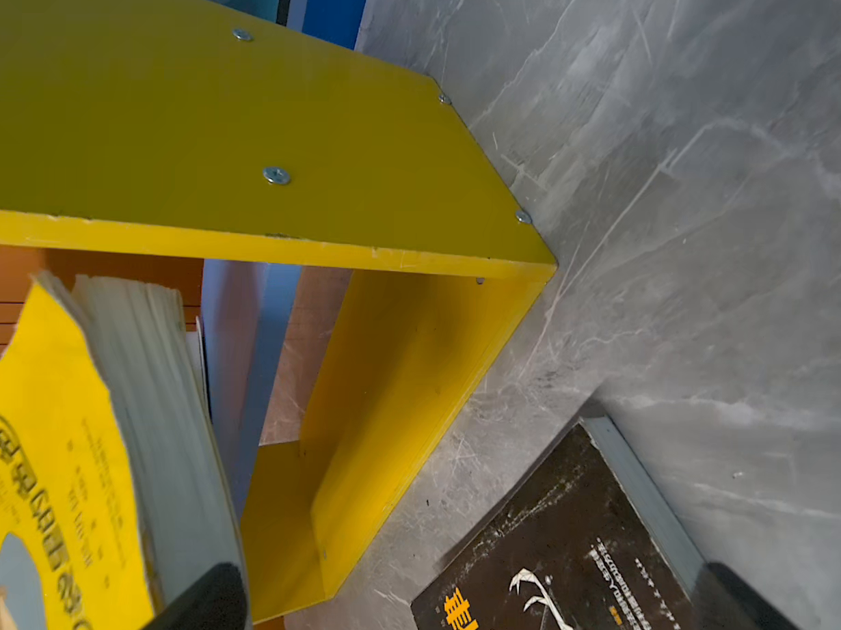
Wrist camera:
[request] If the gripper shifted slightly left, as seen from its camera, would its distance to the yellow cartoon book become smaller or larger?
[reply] smaller
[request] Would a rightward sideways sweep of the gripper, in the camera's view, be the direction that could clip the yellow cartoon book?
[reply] no
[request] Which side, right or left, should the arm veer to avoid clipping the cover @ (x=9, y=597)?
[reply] right
